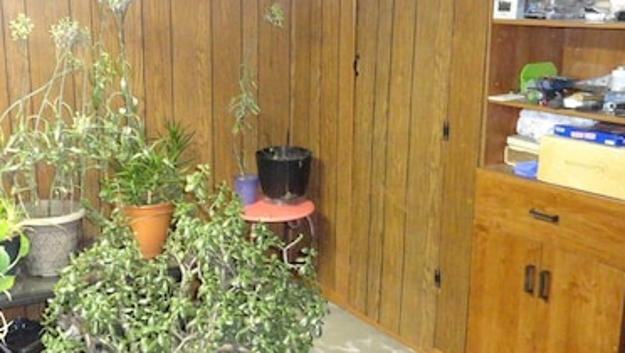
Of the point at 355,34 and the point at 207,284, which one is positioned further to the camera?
the point at 355,34

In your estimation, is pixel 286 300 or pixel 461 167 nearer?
pixel 286 300

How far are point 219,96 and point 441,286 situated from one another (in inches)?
57.6

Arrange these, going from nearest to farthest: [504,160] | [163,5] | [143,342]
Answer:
[143,342] < [504,160] < [163,5]

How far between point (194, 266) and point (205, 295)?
0.19m

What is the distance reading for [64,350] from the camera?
2134 millimetres

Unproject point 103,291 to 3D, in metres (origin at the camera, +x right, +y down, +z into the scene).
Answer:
(-0.65, 0.36, 2.21)

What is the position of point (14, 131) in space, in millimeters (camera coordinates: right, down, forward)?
(-1335, -199, 3158)

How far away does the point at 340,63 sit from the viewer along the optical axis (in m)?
3.67

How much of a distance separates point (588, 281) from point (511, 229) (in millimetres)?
338

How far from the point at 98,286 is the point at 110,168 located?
1228mm

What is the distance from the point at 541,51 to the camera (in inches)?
113

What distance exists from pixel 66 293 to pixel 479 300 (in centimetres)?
161

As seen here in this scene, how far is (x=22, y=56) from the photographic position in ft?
10.4

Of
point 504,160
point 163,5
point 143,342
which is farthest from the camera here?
point 163,5

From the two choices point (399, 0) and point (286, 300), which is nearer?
point (286, 300)

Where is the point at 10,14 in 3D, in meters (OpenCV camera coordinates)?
(-1.33, -0.72, 3.11)

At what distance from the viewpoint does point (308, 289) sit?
94.5 inches

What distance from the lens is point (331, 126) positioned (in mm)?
3806

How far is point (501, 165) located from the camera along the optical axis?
2.91 meters

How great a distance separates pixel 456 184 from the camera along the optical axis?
315 centimetres

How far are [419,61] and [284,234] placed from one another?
141cm

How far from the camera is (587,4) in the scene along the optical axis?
2619 mm
